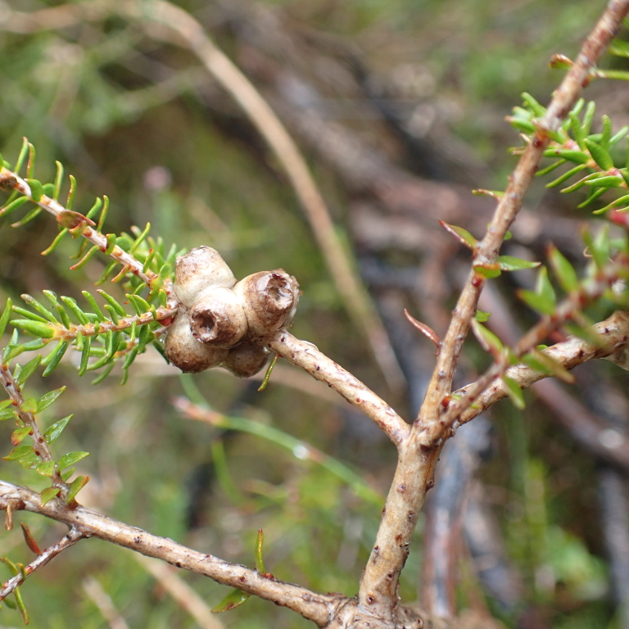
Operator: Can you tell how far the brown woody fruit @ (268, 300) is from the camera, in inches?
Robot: 2.3 inches
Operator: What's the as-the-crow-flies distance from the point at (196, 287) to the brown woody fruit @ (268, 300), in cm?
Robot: 0.6 centimetres
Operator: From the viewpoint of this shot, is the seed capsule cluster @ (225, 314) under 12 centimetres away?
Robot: yes
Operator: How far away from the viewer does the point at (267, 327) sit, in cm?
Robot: 5.9 centimetres
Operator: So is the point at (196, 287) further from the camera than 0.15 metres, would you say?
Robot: no
